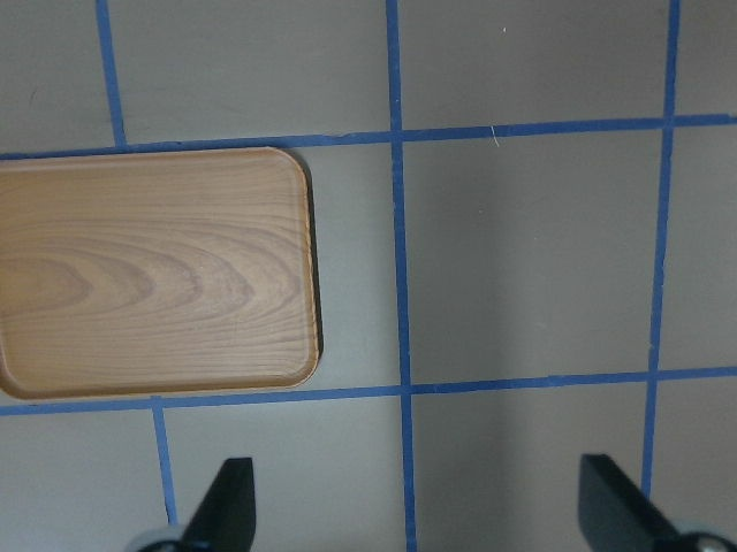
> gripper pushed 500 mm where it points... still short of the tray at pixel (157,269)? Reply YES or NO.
NO
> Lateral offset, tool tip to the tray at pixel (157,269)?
left 0.209 m
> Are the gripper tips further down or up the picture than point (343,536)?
up
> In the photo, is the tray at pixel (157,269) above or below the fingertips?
above
